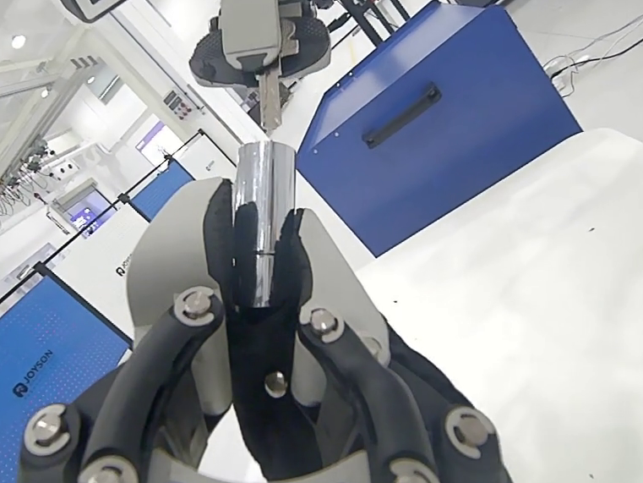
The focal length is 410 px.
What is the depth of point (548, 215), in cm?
49.3
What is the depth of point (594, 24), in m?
2.140
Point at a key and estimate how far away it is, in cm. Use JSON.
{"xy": [269, 107], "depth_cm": 15.5}
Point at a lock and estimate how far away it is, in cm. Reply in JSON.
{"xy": [262, 208], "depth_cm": 12.3}
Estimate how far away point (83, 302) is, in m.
3.479
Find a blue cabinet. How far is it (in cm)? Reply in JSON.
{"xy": [438, 107], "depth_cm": 64.5}
